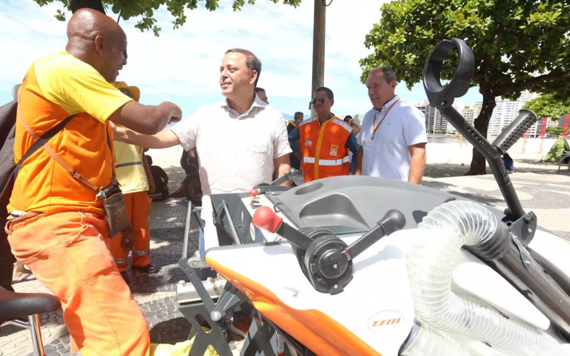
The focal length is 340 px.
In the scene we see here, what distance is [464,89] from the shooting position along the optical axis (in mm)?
1059

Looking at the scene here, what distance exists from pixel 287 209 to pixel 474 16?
9.32 meters

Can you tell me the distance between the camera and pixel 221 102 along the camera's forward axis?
8.44 ft

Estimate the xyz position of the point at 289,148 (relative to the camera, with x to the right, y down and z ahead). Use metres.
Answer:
(0.03, -0.24, 2.72)

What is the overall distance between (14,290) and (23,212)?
7.89ft

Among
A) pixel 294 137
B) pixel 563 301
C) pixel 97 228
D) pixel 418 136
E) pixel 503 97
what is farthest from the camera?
pixel 503 97

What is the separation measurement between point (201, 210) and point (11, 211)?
88 centimetres

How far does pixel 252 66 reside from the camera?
2.46m

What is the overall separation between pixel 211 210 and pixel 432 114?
3274 inches

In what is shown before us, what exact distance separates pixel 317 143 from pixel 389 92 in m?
1.08

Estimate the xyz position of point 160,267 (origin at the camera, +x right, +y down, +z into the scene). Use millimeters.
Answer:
(-1430, 1027, 3925)

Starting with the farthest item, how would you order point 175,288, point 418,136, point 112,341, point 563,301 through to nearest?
point 175,288
point 418,136
point 112,341
point 563,301

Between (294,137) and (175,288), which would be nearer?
(175,288)

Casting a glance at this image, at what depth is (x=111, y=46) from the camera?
174 centimetres

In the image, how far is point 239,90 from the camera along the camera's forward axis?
2.41 metres

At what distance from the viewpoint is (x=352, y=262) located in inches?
38.3

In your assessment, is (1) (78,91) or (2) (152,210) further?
(2) (152,210)

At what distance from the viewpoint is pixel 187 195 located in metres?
6.84

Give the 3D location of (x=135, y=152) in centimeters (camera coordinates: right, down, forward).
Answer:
(-152, -26, 347)

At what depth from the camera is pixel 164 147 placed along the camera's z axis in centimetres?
246

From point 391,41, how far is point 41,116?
10281mm

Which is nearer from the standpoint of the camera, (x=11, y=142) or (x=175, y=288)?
(x=11, y=142)

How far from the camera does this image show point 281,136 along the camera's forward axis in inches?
105
